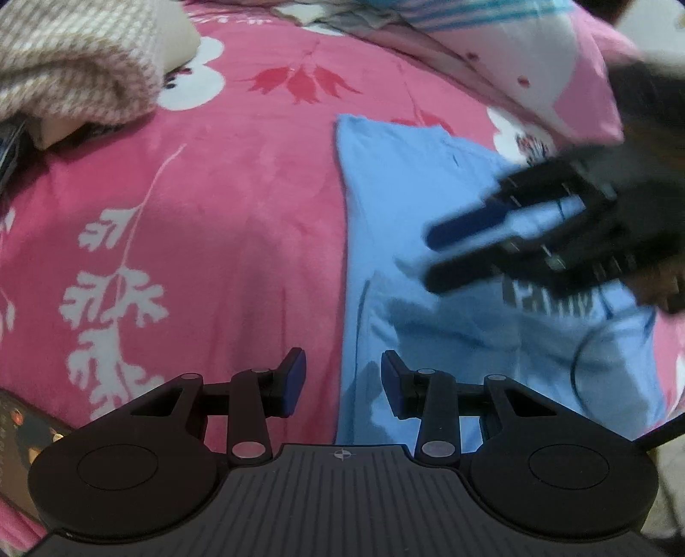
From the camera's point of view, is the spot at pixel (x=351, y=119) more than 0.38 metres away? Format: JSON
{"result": false}

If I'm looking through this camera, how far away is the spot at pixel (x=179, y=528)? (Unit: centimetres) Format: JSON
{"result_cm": 3.5}

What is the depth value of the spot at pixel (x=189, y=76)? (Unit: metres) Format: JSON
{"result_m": 0.253}

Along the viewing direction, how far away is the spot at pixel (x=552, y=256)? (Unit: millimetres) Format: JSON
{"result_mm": 116}

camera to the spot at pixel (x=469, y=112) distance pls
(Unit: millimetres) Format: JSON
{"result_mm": 387}

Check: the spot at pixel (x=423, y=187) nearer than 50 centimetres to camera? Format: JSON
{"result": true}

